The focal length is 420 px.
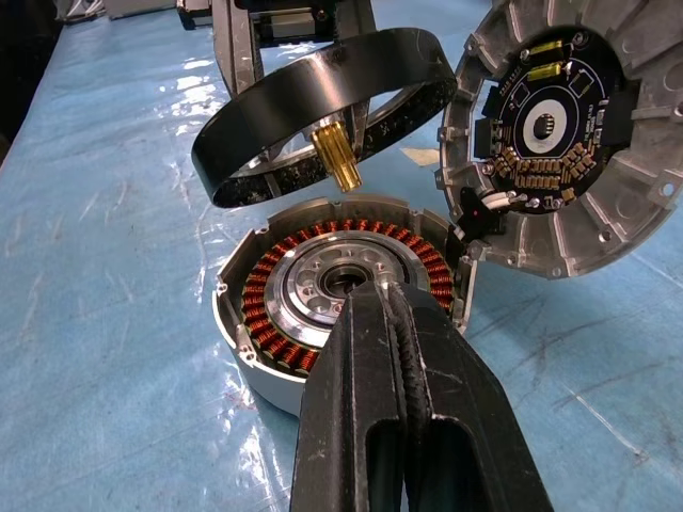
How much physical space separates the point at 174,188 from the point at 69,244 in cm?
6.9

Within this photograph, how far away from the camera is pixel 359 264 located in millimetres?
159

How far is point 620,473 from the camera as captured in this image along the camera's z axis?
122mm

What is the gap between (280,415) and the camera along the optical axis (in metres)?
0.144

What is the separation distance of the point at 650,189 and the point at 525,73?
0.195ft

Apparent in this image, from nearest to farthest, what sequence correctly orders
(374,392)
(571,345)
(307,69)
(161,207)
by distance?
(374,392) < (307,69) < (571,345) < (161,207)

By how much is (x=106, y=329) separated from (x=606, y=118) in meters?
0.198

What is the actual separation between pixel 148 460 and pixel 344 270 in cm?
9.2

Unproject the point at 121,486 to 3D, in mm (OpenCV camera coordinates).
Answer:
(-68, 71, 131)

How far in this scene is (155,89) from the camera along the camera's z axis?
425 mm

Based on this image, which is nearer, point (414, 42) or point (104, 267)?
point (414, 42)

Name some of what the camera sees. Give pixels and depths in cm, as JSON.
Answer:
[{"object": "rotor", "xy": [319, 96], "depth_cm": 10.6}]

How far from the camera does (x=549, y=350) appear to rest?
0.155 meters

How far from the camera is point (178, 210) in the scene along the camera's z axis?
24.9 centimetres

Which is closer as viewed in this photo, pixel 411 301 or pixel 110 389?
pixel 411 301

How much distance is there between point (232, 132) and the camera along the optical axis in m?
0.113

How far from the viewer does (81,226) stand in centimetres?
24.7

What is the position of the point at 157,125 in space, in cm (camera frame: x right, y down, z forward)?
(-15.4, -11.6, 35.4)
